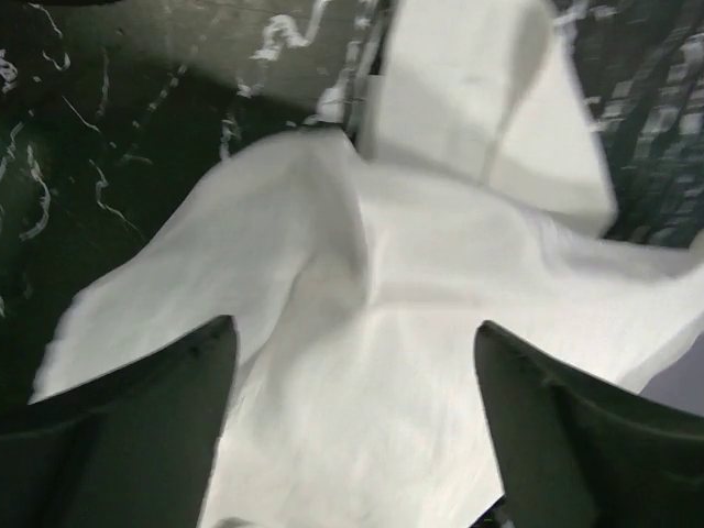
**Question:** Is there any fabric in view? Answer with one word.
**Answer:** Yes

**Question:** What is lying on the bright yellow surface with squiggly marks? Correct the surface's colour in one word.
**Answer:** Dark

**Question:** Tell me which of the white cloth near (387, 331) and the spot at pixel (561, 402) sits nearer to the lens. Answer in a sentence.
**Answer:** Of the white cloth near (387, 331) and the spot at pixel (561, 402), the lower depth value goes to the spot at pixel (561, 402).

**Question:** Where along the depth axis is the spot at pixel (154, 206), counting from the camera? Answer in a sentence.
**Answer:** From where the picture was taken, the spot at pixel (154, 206) is about 22.4 centimetres away.

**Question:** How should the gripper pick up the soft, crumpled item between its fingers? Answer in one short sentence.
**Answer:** Pinch a raised fold between the fingers and lift it gently.

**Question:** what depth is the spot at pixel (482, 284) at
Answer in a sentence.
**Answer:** The spot at pixel (482, 284) has a depth from the camera of 30.6 centimetres.

